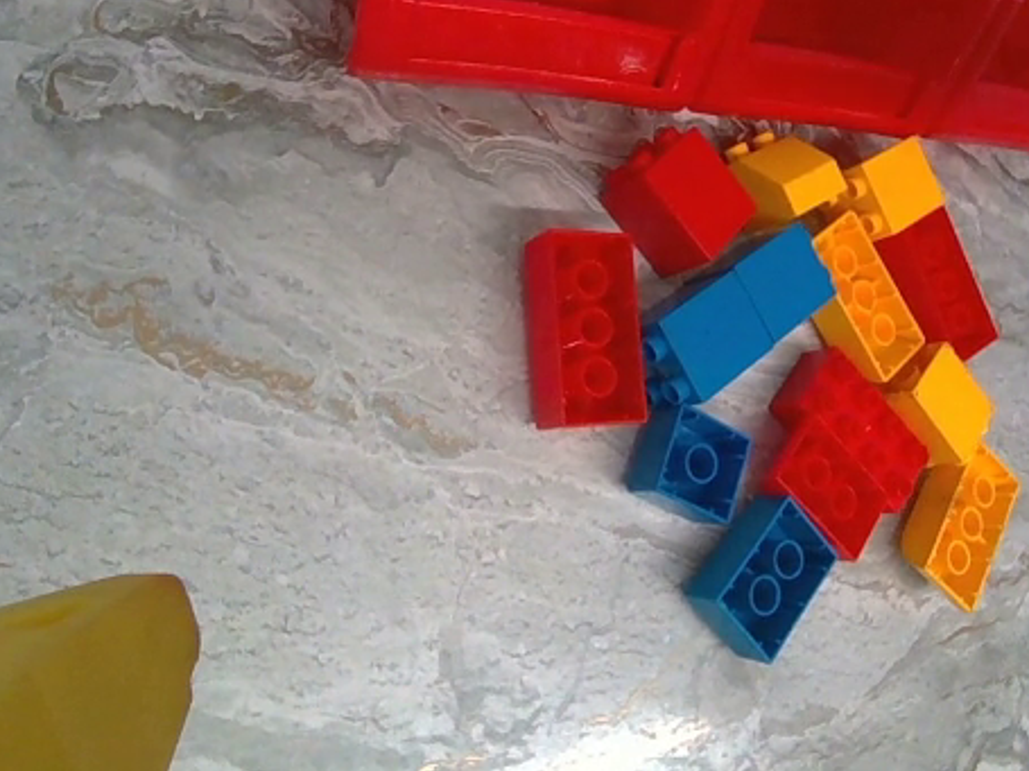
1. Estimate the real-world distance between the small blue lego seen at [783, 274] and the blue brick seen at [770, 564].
approx 10.2 centimeters
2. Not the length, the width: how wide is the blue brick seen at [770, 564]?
The blue brick seen at [770, 564]: about 5.1 centimeters.
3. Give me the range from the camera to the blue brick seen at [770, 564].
Roughly 30.8 centimeters from the viewpoint.
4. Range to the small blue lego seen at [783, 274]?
Maybe 32.2 centimeters.
